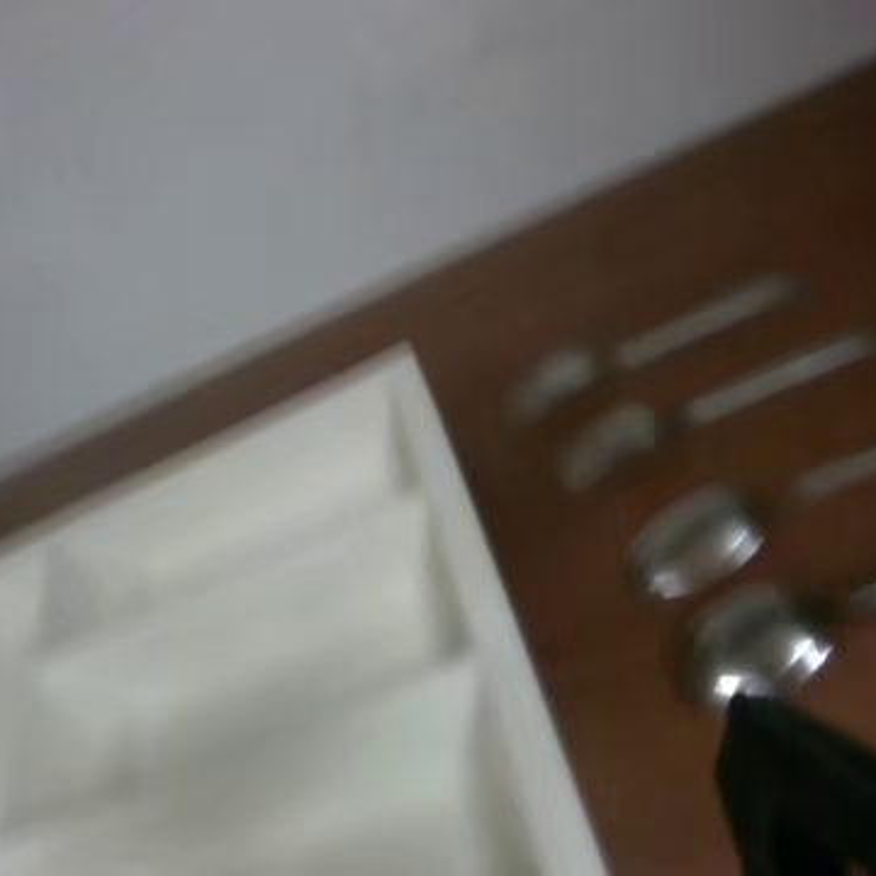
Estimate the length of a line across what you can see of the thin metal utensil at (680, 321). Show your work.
Physical span: about 16.8 cm
Opposite edges: (511, 401), (780, 275)
Span in pixels = sqrt((780 - 511)^2 + (401 - 275)^2) = 297 px
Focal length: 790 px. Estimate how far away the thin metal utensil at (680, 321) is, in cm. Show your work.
Depth = focal length * physical span / span in pixels = 790 * 16.8 / 297 = 44.7 cm
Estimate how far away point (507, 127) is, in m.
0.599
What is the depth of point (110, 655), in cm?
43.6
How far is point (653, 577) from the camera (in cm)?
35.0
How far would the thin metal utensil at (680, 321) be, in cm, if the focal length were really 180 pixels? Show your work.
Depth = focal length * physical span / span in pixels = 180 * 16.8 / 297 = 10.2 cm
